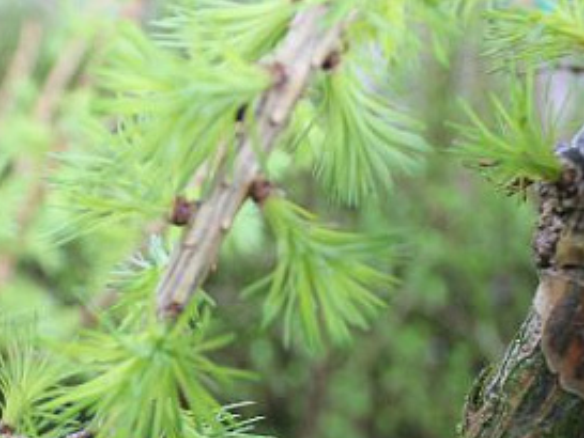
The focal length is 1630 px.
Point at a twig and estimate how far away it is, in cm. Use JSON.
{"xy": [249, 157], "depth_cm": 30.3}
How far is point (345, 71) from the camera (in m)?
0.306
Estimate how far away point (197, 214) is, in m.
0.308
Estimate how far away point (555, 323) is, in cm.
31.0
